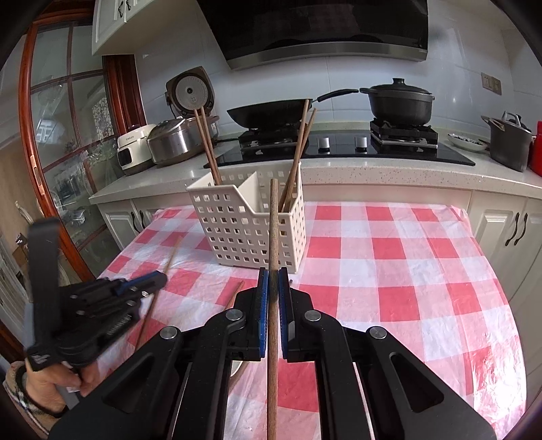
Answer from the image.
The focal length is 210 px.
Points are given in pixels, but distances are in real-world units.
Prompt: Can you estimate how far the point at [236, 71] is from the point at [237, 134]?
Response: 34.8 centimetres.

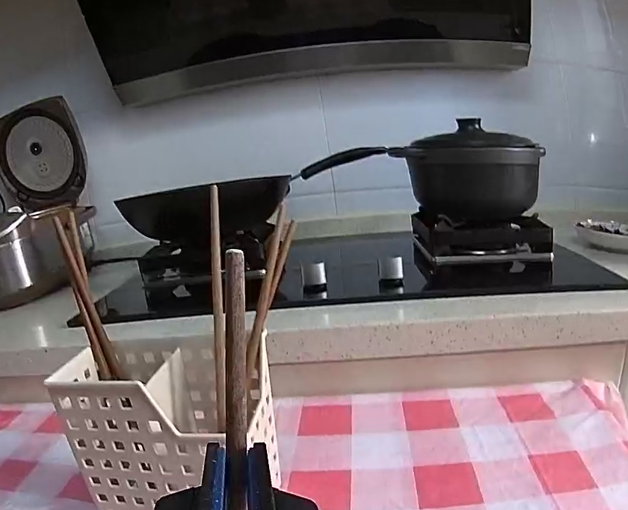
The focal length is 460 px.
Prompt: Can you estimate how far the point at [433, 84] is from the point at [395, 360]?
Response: 74.3 centimetres.

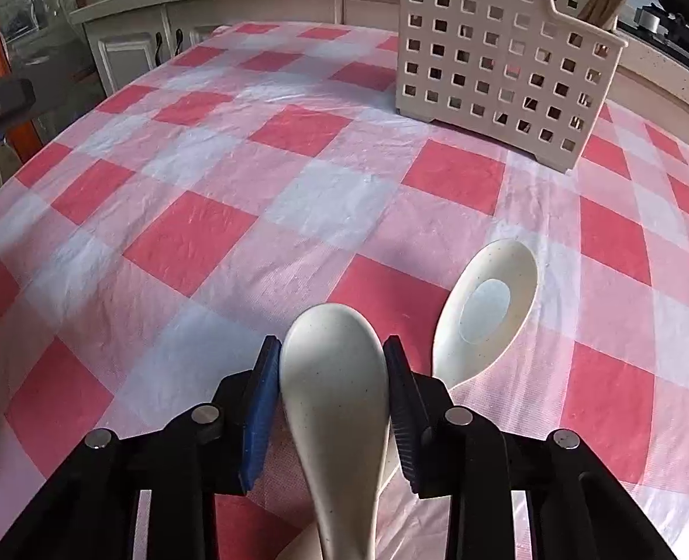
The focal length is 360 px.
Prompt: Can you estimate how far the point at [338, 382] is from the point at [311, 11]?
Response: 51.3 centimetres.

